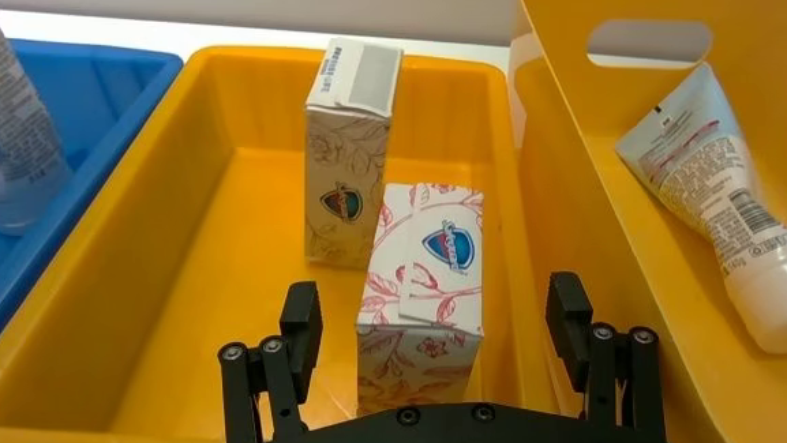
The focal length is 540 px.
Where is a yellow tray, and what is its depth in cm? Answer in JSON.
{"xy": [188, 250], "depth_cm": 28.5}
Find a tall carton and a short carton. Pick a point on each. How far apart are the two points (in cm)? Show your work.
Tall carton: at (348, 153), depth ≈ 22.5 cm
Short carton: at (422, 280), depth ≈ 14.9 cm
Gap across the image ≈ 5.6 cm
Depth gap = 22.5 - 14.9 = 7.6 cm
Distance = √(gap across the image² + depth gap²) = √(5.6² + 7.6²) = 9.4 cm
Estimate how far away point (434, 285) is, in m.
0.148
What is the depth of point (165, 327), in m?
0.253
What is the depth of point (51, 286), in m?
0.185
